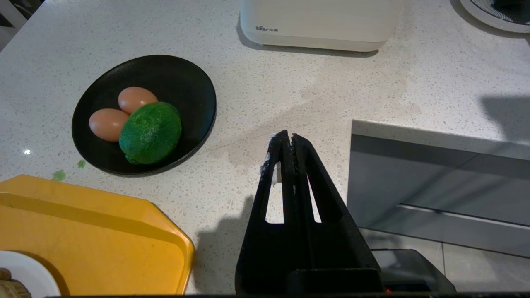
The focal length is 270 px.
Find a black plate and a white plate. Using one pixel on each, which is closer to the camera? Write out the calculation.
Black plate: at (164, 73), depth ≈ 42.9 cm
White plate: at (28, 270), depth ≈ 30.6 cm
Comparison: 30.6 < 42.9
Answer: white plate
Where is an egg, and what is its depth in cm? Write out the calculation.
Location: (135, 96)
Opposite edges: (119, 105), (149, 91)
Size in the image = sqrt((149 - 119)^2 + (105 - 91)^2) = 33 px
Physical size ≈ 4.4 cm
Distance from the camera = focal length * physical size / size in the image = 270 * 4.4 / 33 = 36.0 cm
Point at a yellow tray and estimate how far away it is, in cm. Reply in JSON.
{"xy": [100, 236], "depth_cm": 32.7}
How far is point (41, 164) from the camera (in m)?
0.376
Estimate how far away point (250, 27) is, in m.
0.408
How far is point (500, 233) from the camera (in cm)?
81.2
